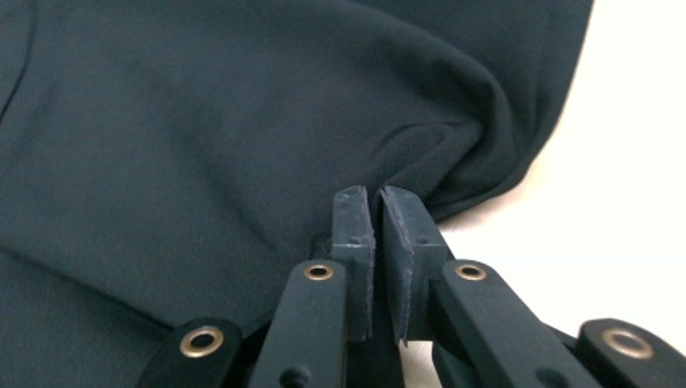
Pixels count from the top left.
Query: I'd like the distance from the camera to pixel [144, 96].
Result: The depth is 17 cm.
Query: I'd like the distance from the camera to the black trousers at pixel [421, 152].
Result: The depth is 13 cm.
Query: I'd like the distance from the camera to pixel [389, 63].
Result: The depth is 15 cm.
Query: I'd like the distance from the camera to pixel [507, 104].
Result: The depth is 13 cm.
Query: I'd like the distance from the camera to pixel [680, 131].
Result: The depth is 15 cm.
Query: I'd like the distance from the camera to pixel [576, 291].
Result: The depth is 13 cm.
